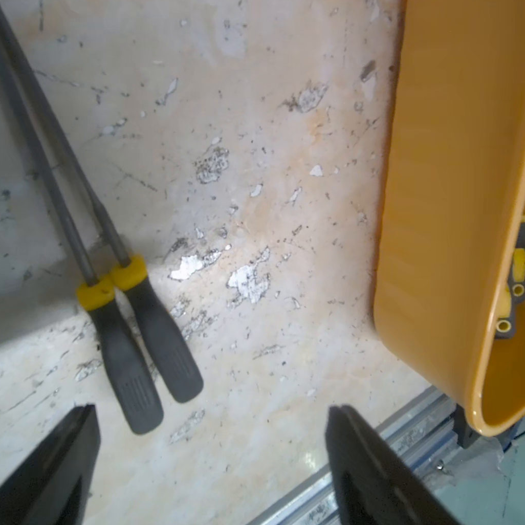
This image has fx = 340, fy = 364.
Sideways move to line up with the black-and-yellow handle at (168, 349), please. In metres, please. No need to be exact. 0.02 left
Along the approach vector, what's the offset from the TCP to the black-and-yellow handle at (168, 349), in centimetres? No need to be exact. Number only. 3
